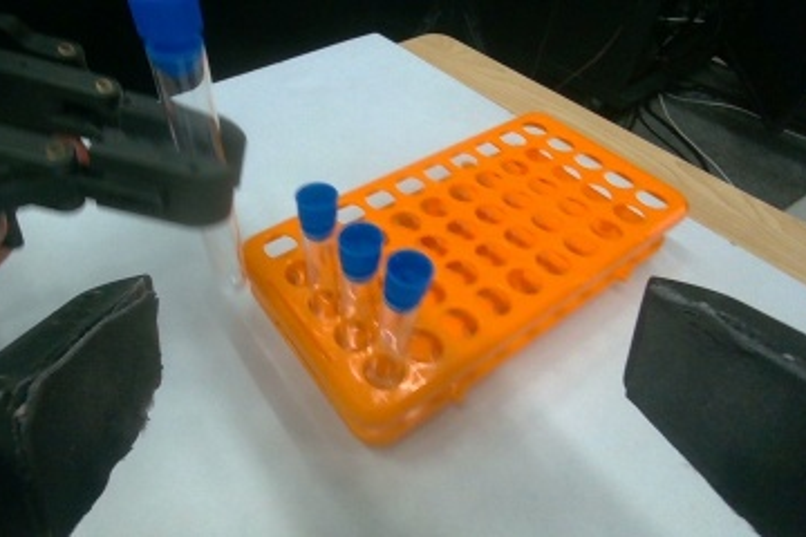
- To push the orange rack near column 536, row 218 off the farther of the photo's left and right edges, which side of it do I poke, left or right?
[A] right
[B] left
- [A] right
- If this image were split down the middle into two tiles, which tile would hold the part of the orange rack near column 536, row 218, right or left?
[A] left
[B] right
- [B] right
